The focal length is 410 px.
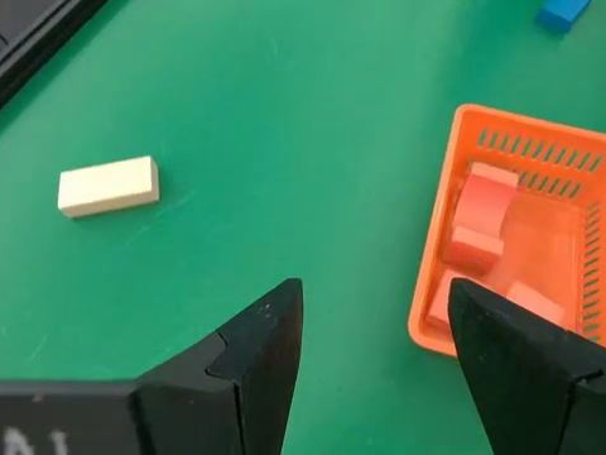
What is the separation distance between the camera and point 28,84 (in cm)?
35.4

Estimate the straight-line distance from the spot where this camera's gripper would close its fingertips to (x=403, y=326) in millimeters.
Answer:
139

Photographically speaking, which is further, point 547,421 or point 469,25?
point 469,25

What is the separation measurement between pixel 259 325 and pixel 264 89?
0.291m

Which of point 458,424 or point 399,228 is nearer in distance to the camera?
point 458,424

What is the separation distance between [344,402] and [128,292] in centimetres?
14.7

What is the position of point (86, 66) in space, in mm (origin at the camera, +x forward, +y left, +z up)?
(360, 182, 136)

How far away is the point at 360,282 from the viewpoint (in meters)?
0.251

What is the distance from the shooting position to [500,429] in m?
0.076

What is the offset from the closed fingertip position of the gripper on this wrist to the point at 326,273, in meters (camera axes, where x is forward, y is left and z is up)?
(0.148, 0.004, -0.009)

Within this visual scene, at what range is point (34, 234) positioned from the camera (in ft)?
0.935

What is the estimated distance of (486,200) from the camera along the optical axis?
0.818ft

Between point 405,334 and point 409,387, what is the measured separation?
1.15 inches

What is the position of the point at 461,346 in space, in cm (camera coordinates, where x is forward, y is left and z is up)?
(9.3, -3.8, -2.8)

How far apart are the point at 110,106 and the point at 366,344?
0.269 meters

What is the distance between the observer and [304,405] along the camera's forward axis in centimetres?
22.0

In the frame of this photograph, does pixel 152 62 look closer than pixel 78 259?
No

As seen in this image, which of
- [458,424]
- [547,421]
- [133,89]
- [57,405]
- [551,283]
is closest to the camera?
[57,405]

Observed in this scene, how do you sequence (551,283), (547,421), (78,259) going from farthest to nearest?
(78,259) → (551,283) → (547,421)

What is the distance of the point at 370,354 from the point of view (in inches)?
9.05

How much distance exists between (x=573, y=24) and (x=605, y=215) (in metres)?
0.222

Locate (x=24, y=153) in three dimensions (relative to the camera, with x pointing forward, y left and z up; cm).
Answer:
(31.9, 20.5, 5.4)

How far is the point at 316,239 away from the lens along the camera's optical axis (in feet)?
0.877

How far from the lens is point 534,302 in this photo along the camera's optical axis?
20.4 centimetres

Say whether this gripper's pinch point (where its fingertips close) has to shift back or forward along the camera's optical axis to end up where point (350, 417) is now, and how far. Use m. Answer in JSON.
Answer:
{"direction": "forward", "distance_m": 0.107}

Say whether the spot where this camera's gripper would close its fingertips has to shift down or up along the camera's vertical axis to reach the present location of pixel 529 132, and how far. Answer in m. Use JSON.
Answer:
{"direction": "up", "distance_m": 0.077}

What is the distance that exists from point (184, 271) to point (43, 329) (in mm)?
86
